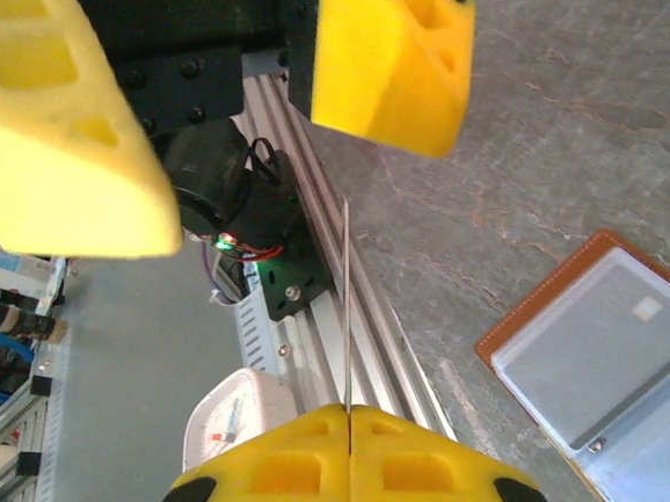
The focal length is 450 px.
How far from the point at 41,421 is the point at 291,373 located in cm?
47.9

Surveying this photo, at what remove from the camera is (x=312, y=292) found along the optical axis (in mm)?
384

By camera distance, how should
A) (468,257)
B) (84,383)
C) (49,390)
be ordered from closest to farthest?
(468,257) < (84,383) < (49,390)

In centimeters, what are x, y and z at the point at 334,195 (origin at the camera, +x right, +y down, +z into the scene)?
(0.0, -5.2, 42.7)

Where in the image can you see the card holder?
(611, 354)

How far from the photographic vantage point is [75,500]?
1.643ft

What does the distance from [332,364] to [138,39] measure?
270 millimetres

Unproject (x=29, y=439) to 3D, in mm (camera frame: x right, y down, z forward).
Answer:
(-421, 261, 635)

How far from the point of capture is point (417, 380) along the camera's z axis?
29.5cm

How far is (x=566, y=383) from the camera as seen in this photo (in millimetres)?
231

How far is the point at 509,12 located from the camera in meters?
0.38

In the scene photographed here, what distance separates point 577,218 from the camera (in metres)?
0.27

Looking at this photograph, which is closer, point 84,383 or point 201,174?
point 201,174

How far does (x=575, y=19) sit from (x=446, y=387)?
11.19 inches

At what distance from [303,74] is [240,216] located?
25.7 centimetres

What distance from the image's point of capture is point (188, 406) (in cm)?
44.1

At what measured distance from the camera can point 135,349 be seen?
553 mm

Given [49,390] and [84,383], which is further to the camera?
[49,390]
